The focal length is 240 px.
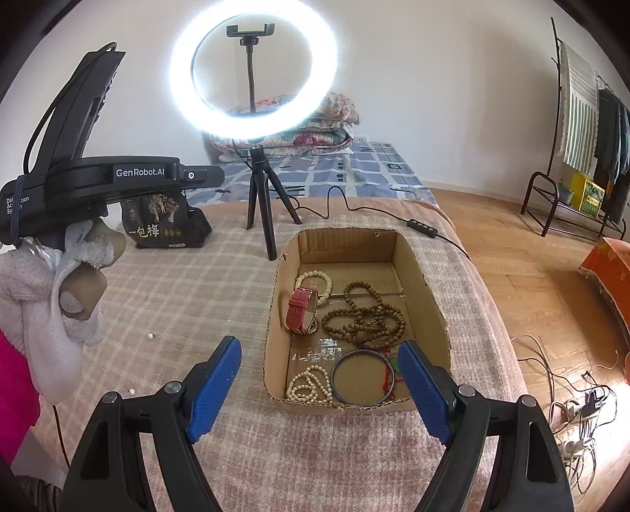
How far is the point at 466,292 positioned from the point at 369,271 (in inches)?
6.47

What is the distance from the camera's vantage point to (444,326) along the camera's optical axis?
0.718 ft

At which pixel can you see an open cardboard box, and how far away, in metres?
(429, 299), 0.256 metres

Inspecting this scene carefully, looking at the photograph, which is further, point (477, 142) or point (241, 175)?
point (477, 142)

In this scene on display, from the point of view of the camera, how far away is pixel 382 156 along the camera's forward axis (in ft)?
3.586

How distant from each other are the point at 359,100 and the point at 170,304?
157.8cm

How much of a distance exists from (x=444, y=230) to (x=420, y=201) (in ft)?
0.497

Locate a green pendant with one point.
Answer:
(396,370)

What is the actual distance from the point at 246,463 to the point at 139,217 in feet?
1.788

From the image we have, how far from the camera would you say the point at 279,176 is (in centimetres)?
85.4

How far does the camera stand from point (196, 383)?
7.4 centimetres

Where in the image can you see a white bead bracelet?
(315,278)

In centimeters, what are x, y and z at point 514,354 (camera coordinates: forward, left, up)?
(25.3, -29.0, -11.8)

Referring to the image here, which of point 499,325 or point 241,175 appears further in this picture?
point 241,175

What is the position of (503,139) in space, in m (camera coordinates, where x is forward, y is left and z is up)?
(1.186, -1.379, 0.994)

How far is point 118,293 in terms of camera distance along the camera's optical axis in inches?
14.61

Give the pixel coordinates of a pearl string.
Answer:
[308,388]

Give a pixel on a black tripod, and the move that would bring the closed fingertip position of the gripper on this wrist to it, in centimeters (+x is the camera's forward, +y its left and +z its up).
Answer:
(265, 213), offset (29.0, 9.2, 14.4)

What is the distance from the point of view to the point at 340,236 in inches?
14.83

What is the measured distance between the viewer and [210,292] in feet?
1.208

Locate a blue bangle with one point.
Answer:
(361, 376)

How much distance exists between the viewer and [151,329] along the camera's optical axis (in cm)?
30.9
